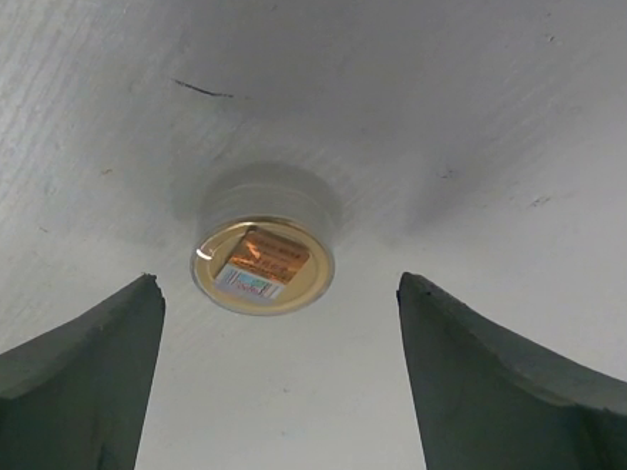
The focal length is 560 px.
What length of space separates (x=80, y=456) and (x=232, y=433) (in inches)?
6.47

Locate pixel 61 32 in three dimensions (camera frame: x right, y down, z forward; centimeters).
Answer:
(-5.5, -4.4, 11.7)

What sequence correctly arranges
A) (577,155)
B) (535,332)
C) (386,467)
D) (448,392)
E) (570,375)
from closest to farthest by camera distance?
(570,375)
(448,392)
(577,155)
(535,332)
(386,467)

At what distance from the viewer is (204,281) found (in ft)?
0.510

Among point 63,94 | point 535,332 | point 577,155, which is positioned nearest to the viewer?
point 63,94

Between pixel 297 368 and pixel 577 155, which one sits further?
pixel 297 368

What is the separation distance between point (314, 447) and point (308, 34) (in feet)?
0.639

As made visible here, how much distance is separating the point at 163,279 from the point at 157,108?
62 millimetres

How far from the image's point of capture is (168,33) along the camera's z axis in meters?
0.119

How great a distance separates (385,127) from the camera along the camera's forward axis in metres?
0.139

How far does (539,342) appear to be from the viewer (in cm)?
20.5

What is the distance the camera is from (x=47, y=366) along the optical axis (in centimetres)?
8.2

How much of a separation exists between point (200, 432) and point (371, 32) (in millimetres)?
188

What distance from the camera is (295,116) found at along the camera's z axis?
13.5 cm

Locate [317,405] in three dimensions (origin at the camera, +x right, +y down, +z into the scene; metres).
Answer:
(0.001, 0.069, 0.229)

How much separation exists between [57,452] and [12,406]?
0.017 meters

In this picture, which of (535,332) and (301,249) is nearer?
(301,249)

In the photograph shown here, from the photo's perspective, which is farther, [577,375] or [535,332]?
[535,332]

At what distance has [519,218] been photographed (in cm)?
16.2

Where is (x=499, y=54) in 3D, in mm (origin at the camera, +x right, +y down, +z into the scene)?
(42, -41, 127)

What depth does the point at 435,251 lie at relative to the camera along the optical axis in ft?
0.558

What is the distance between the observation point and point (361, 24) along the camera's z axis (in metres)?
0.120

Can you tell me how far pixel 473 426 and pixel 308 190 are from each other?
78 mm
